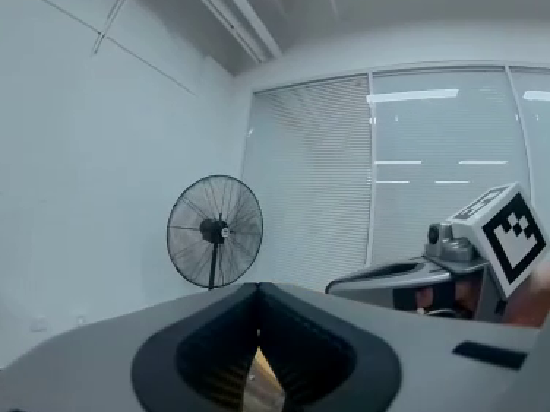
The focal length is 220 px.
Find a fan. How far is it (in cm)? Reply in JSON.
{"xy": [217, 219], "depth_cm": 158.1}
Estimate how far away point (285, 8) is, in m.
2.189
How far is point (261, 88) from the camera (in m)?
2.098
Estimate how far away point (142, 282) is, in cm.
146.5
